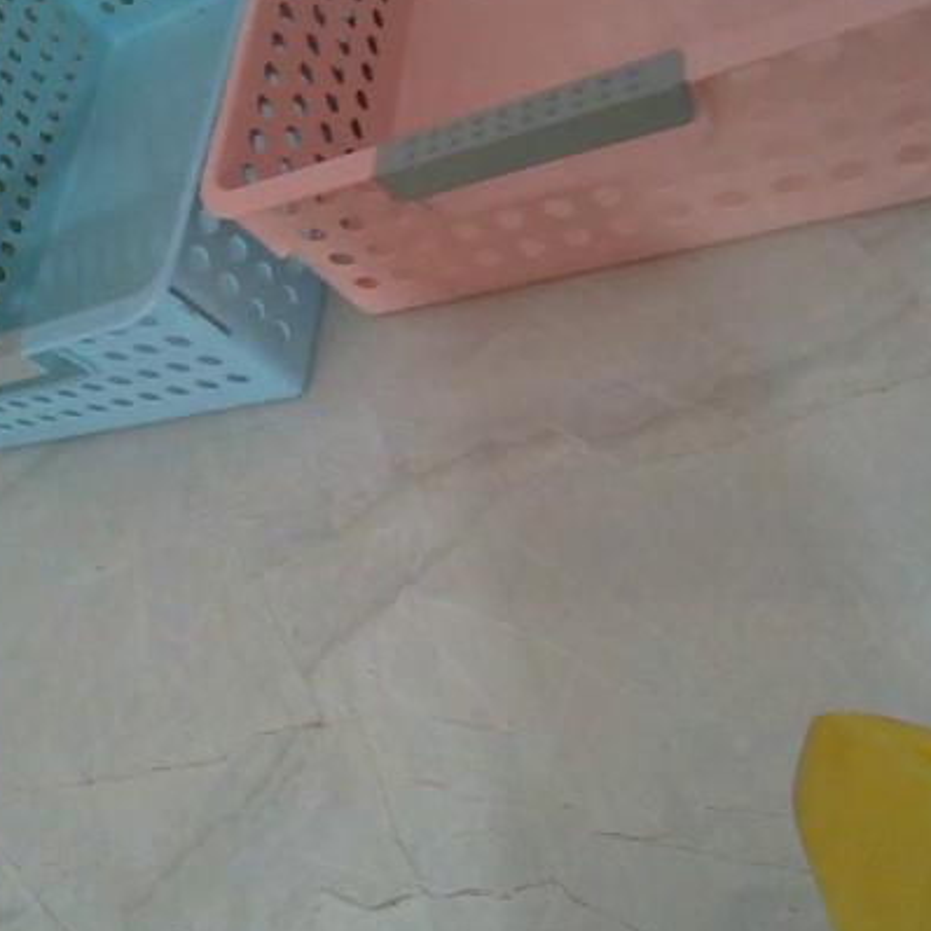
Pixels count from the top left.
Alignment check: must the blue basket located at 36,345 move left or right in the picture to be in line with the fixed gripper?

right

which way does the pink basket located at 520,66 move in the image to get to the blue basket located at 36,345, up or down?

down

After the gripper moves 100 mm in its pointing direction, are the fingertips short of the point level with the blue basket located at 36,345? Answer yes or no.

yes

Should the robot move its gripper left or right to line up with the pink basket located at 520,66?

right

So if the arm pushes the gripper 500 mm forward, do the fingertips end up past the pink basket located at 520,66 or not? Answer yes or no.

yes

